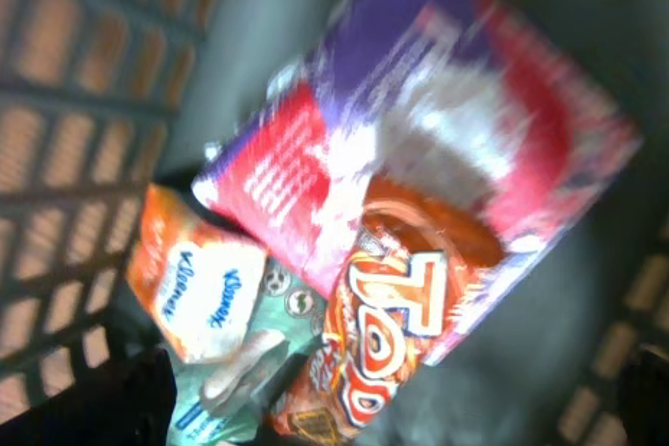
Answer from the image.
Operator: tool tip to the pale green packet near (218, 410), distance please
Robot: 14.2 cm.
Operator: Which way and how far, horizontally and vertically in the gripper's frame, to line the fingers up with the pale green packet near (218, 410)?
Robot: Left by 7.6 cm / down by 9.5 cm.
